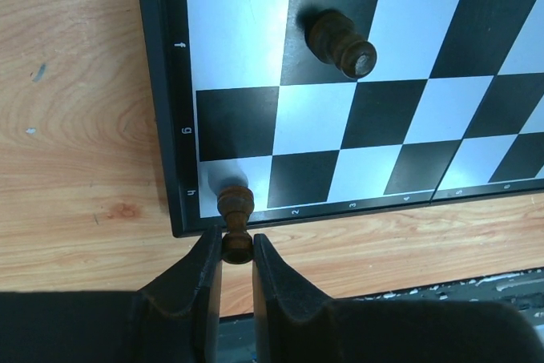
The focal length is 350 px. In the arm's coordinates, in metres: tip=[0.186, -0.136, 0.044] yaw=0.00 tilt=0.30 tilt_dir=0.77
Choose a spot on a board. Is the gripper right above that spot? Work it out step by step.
Board: at (446, 130)
Where the gripper would land: (237, 238)
Error right in the picture ≈ 0.103 m
Error up in the picture ≈ 0.033 m
Picture right, in the arm's axes = (cos(yaw), sin(yaw)) = (cos(0.00), sin(0.00)) = (1.000, 0.000)
Picture up, in the arm's axes = (-sin(yaw), cos(yaw)) = (0.000, 1.000)
Move = error right × picture right + error up × picture up = 0.103 × (1.000, 0.000) + 0.033 × (0.000, 1.000) = (0.103, 0.033) m
New position = tip + move = (0.186, -0.136) + (0.103, 0.033) = (0.289, -0.103) m
Distance to move = √(0.103² + 0.033²) = 0.108 m
Lined up (within 0.02 m)? 0.108 ≥ 0.02, so no
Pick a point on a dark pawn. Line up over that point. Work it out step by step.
Dark pawn: at (338, 46)
Where the gripper would land: (237, 238)
Error right in the picture ≈ 0.031 m
Error up in the picture ≈ 0.077 m
Picture right, in the arm's axes = (cos(yaw), sin(yaw)) = (cos(0.00), sin(0.00)) = (1.000, 0.000)
Picture up, in the arm's axes = (-sin(yaw), cos(yaw)) = (0.000, 1.000)
Move = error right × picture right + error up × picture up = 0.031 × (1.000, 0.000) + 0.077 × (0.000, 1.000) = (0.031, 0.077) m
New position = tip + move = (0.186, -0.136) + (0.031, 0.077) = (0.217, -0.059) m
Distance to move = √(0.031² + 0.077²) = 0.083 m
Lined up before moving (within 0.02 m)? 0.083 ≥ 0.02, so no
